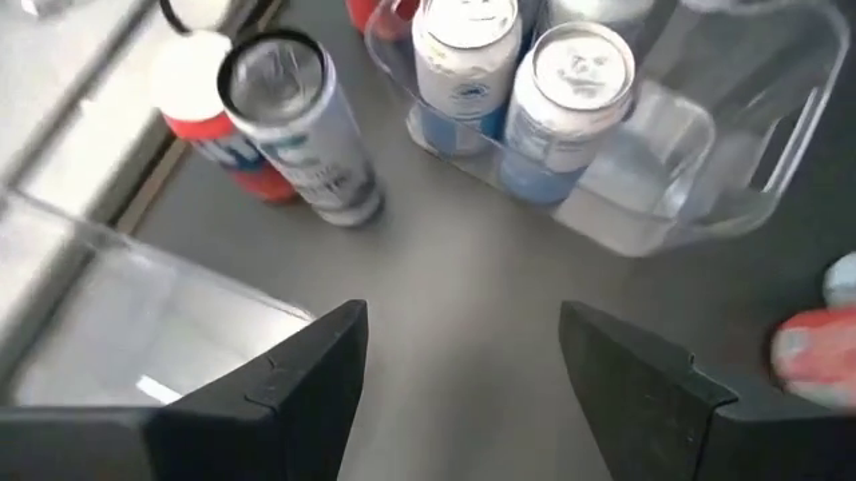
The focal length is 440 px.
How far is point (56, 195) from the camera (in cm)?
35.6
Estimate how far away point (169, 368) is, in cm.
32.8
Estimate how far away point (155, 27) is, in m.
0.405
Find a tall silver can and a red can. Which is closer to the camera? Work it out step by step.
Tall silver can: at (284, 99), depth ≈ 20.5 cm
Red can: at (191, 58), depth ≈ 25.0 cm
Compare the depths: 20.5 < 25.0
Closer to the camera: tall silver can
